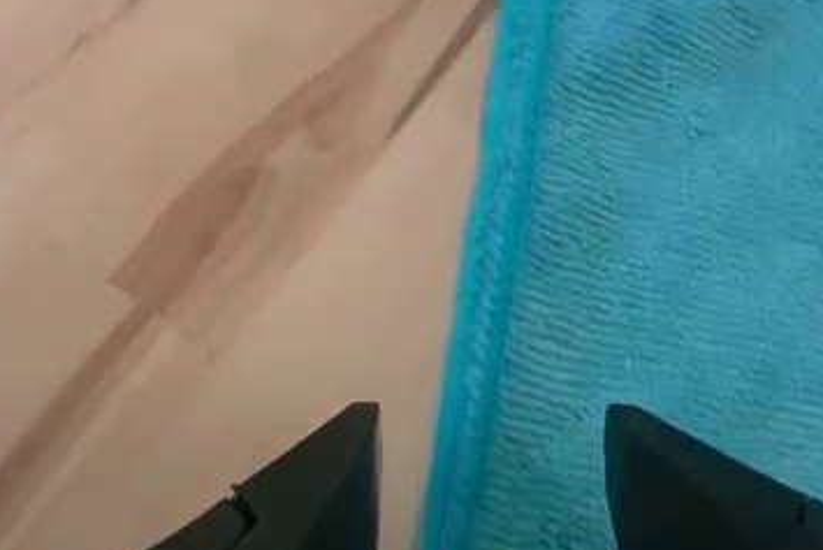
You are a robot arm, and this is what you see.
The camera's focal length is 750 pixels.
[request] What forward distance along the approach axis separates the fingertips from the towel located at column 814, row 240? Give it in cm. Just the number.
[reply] 4.3
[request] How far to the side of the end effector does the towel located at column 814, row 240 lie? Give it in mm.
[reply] right: 64
